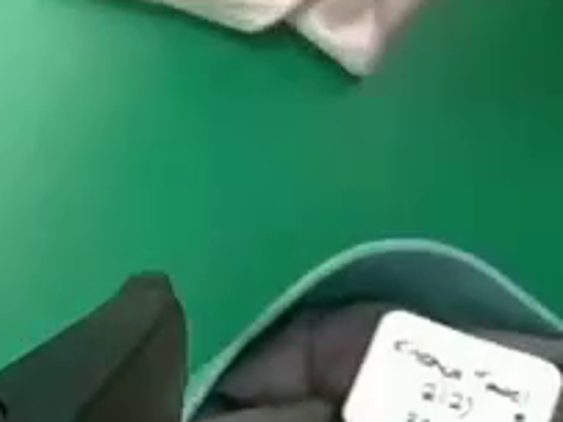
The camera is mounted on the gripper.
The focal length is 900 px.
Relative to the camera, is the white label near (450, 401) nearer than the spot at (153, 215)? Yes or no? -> Yes.
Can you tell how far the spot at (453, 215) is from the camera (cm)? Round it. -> 40
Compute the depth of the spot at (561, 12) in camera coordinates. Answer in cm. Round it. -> 45
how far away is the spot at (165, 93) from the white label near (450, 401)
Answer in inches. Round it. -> 7
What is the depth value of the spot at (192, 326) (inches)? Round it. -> 13
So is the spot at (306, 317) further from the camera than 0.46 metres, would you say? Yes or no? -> No.
